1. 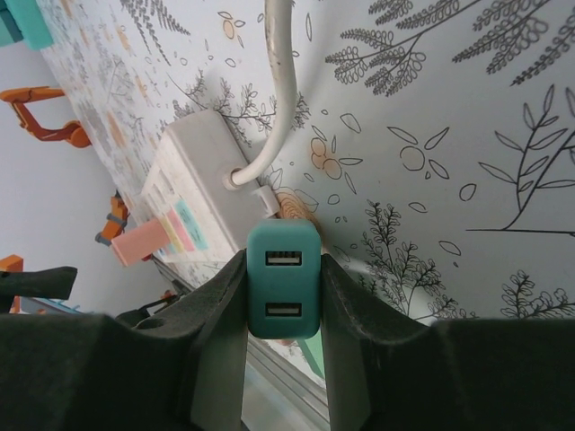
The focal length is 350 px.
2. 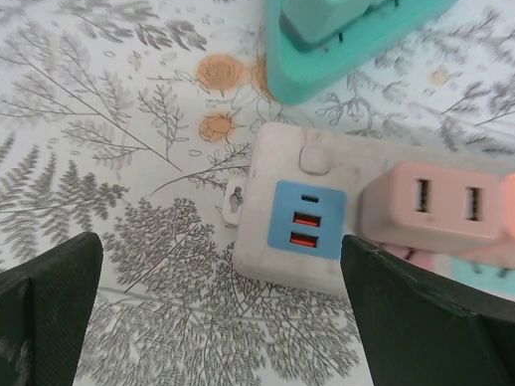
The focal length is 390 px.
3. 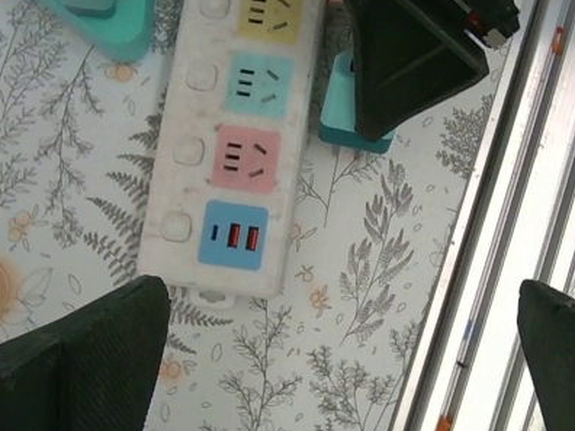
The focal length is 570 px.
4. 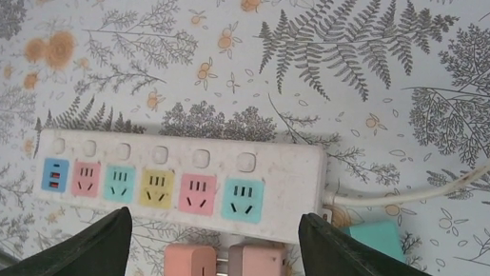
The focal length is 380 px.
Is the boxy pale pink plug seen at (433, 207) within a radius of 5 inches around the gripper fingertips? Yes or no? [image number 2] yes
